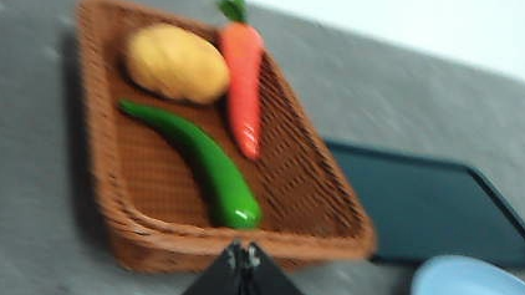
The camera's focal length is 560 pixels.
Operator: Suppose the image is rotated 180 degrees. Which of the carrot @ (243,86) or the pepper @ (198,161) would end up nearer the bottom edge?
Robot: The carrot.
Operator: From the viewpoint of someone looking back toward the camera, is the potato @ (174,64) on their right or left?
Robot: Right.
